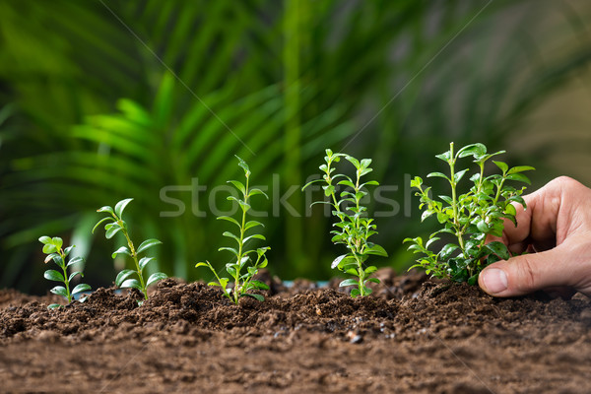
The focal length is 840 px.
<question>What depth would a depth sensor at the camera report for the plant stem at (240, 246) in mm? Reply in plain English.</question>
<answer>The depth is 469mm.</answer>
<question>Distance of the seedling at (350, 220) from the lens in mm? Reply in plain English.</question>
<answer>486mm or so.</answer>
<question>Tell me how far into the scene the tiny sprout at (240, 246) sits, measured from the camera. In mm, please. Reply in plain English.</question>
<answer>Approximately 469mm.</answer>
